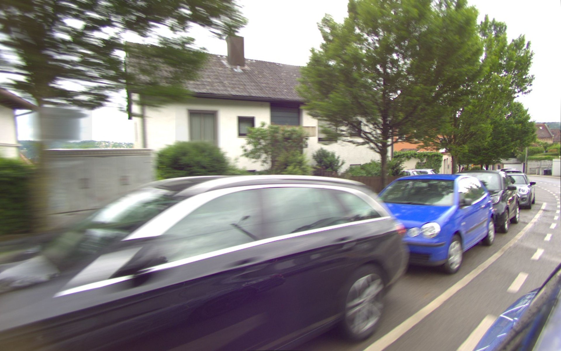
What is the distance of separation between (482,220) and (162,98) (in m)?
5.96

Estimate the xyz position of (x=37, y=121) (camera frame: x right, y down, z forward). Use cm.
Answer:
(-279, -57, 338)

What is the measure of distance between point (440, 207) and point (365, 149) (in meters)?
14.5

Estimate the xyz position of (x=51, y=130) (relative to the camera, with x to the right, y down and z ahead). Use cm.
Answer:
(-272, -48, 350)

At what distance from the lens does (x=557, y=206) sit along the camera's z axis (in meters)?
12.0

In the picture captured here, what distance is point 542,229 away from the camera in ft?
24.7

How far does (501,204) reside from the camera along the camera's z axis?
7.21 metres

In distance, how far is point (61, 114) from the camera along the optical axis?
169 inches

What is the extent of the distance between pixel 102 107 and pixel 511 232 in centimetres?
918

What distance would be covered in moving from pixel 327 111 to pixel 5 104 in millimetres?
6251

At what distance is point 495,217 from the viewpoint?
625 cm

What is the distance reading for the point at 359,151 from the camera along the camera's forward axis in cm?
1846

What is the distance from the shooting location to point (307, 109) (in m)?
8.98

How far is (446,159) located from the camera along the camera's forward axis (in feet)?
93.3

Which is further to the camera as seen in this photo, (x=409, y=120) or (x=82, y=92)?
(x=409, y=120)

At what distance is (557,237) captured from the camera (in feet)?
21.6

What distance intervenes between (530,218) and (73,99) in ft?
40.8

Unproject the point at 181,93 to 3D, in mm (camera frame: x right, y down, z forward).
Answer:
(-1414, -1127, 4314)

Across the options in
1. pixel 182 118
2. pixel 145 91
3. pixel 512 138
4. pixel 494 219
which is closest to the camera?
pixel 145 91

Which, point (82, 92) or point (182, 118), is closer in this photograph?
point (82, 92)

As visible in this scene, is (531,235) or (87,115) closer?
(87,115)

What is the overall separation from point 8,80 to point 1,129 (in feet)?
50.4

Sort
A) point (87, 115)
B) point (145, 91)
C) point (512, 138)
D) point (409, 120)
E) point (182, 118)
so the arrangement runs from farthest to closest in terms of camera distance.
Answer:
point (512, 138), point (182, 118), point (409, 120), point (87, 115), point (145, 91)
